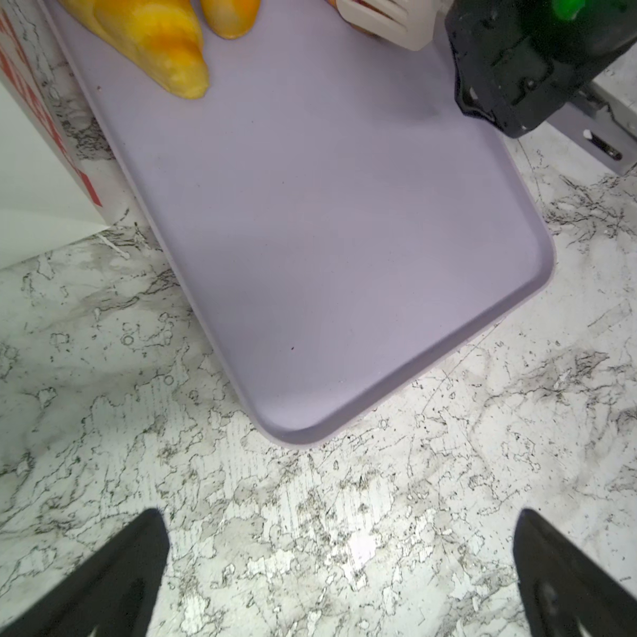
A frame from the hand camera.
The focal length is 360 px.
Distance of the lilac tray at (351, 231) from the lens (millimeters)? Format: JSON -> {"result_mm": 250}
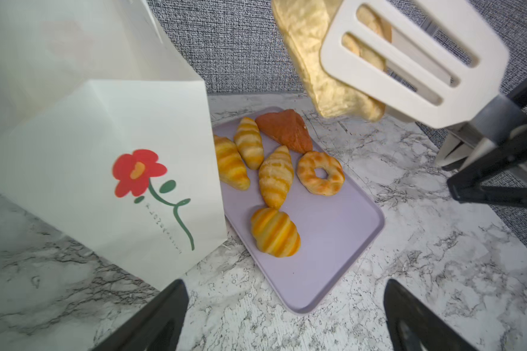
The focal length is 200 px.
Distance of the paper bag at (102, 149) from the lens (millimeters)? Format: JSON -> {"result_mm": 116}
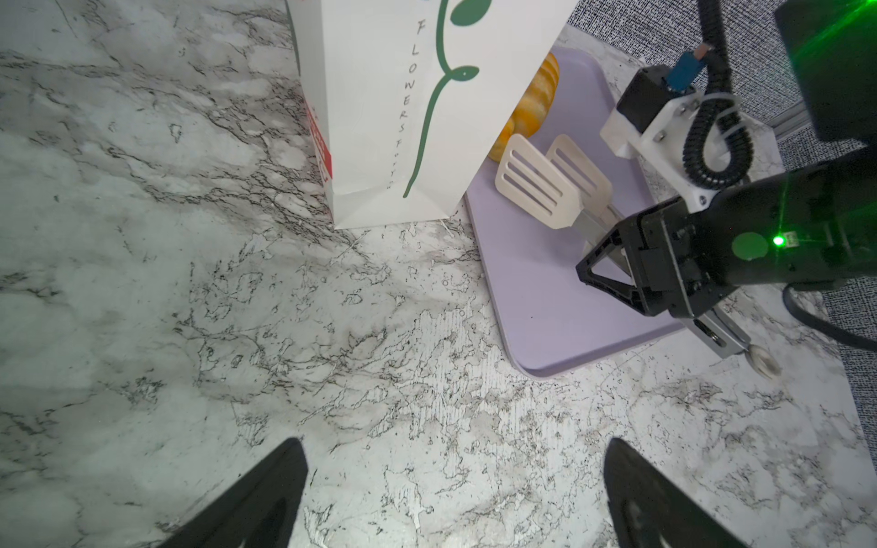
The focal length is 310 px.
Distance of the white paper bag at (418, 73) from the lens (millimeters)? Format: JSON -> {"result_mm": 152}
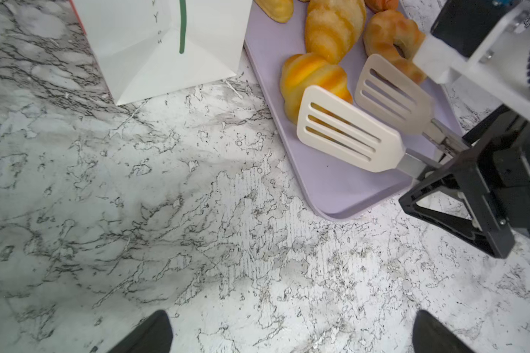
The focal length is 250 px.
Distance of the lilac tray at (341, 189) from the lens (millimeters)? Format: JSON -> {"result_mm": 262}
